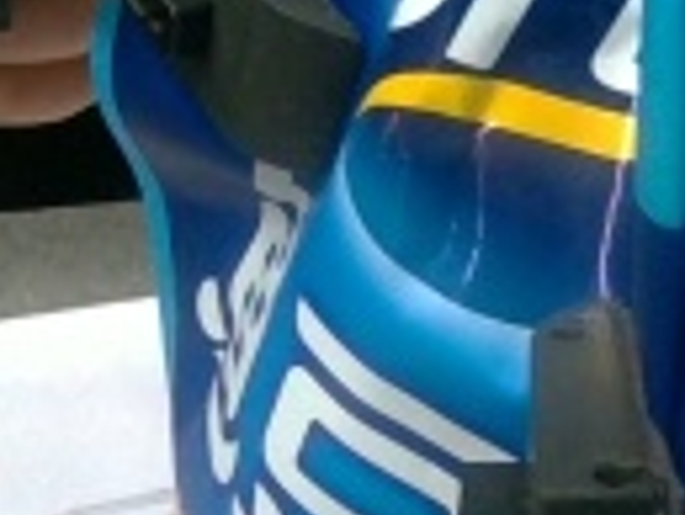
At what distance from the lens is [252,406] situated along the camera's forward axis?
0.156m

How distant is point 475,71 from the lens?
0.437ft

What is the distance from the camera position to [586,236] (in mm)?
109

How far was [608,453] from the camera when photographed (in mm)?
78

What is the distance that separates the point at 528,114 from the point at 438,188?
0.043 feet

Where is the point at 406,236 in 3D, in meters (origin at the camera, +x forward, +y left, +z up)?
(0.133, -0.008, 0.002)

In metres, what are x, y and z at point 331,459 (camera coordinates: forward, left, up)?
(0.139, 0.001, -0.024)

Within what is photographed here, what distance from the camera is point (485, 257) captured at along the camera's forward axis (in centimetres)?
11.7

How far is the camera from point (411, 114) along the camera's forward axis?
138 millimetres

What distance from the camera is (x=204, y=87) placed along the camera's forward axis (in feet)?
0.507

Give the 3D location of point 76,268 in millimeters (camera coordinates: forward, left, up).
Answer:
(1599, 344, -18)

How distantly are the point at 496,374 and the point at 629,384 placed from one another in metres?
0.030

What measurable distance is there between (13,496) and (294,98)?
1.185ft

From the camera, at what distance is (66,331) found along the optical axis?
1.788 ft

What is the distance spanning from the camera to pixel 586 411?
0.083 metres
